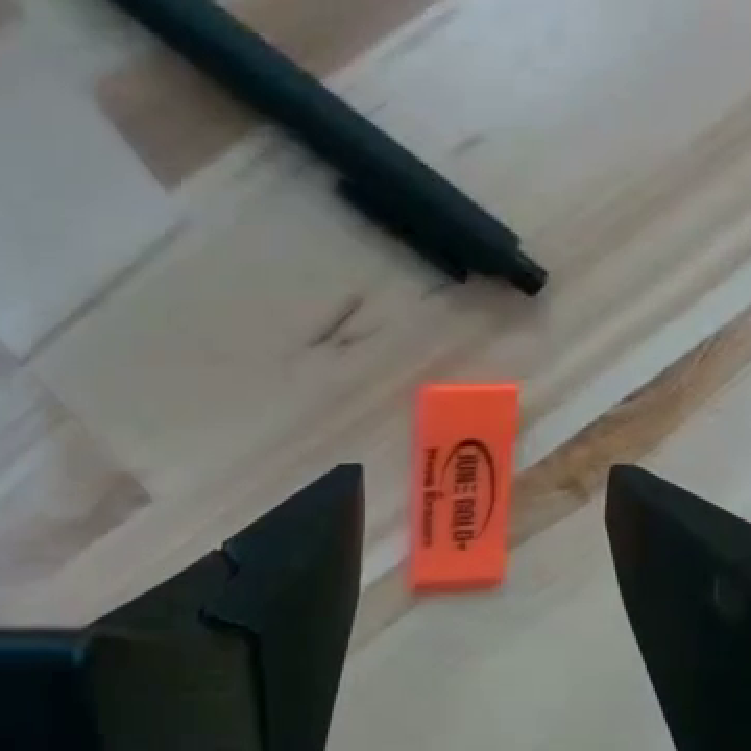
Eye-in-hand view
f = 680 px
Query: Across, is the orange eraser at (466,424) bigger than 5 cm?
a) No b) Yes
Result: a) No
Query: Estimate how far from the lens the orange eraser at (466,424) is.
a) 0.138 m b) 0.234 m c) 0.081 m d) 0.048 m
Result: a) 0.138 m
